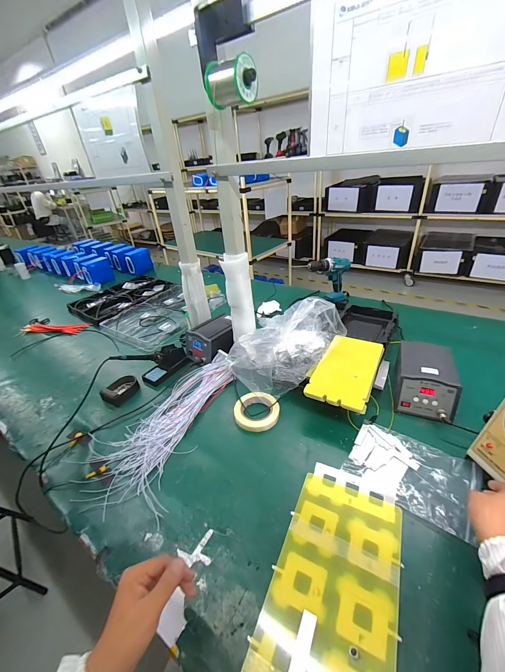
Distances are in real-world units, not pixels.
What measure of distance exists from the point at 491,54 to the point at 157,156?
2.330ft

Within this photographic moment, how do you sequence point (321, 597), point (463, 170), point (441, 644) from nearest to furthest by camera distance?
point (321, 597) < point (441, 644) < point (463, 170)

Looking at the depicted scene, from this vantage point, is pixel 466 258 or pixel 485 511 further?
pixel 466 258

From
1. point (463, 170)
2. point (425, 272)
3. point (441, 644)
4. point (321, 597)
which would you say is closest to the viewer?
point (321, 597)

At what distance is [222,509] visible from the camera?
534 mm

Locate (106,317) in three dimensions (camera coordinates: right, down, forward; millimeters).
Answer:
(-648, -84, 1236)

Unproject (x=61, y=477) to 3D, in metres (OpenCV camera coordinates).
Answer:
(-0.411, 0.305, 0.598)

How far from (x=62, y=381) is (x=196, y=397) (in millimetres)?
498

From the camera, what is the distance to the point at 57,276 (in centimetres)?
191.3

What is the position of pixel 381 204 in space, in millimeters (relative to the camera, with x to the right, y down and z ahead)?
(1110, -1140, 2396)

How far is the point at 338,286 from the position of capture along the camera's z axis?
3.723 feet

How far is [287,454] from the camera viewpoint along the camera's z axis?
625mm

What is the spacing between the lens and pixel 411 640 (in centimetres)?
37.4

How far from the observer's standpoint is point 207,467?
24.17 inches

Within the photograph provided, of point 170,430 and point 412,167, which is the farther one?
point 412,167

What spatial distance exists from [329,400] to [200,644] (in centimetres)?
45.3

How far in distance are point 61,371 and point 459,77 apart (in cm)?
120.9

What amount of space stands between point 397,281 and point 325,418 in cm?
231.6

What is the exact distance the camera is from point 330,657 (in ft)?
0.925

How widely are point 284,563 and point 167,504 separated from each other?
288mm

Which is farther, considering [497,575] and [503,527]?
[503,527]

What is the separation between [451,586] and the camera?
42.2cm

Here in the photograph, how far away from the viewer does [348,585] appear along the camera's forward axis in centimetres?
32.8
